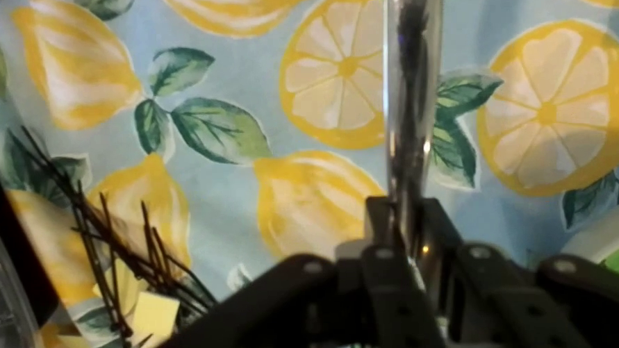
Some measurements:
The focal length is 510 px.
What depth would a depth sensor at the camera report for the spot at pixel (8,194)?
290 millimetres
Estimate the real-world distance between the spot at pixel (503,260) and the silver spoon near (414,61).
63 millimetres
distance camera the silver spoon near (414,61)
152 millimetres
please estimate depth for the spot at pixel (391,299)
101 millimetres
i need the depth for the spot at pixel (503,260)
126 millimetres
